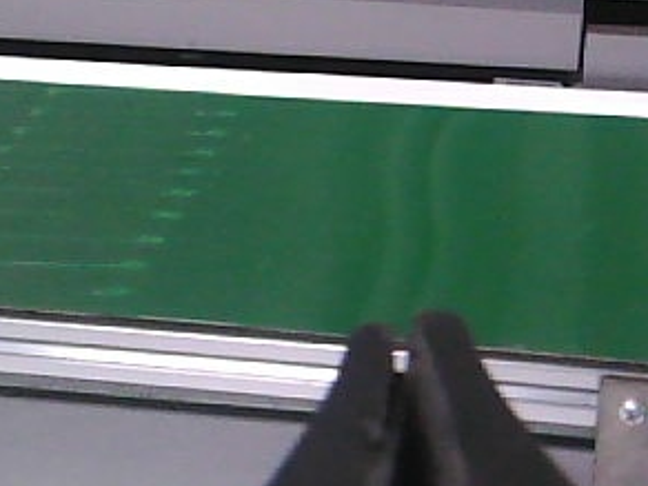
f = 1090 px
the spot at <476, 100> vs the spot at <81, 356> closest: The spot at <81, 356>.
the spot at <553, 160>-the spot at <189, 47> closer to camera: The spot at <553, 160>.
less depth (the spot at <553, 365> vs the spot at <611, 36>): The spot at <553, 365>.
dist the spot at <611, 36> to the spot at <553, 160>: 230 millimeters.
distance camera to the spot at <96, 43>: 656 millimeters.
